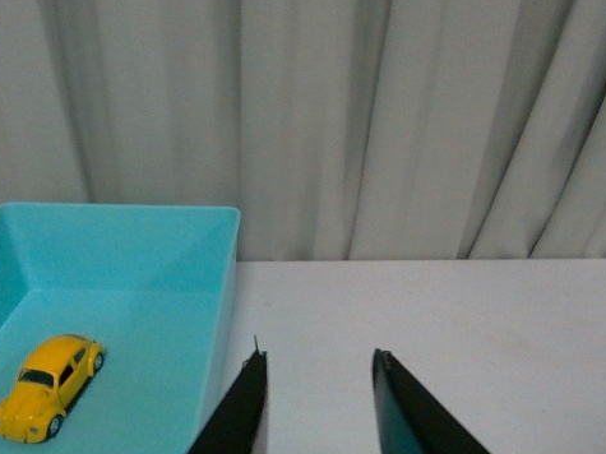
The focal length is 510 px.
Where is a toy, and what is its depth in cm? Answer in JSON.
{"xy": [60, 366], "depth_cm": 39.7}
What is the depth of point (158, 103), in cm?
49.0
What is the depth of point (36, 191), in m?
0.534
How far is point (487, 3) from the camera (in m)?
0.435
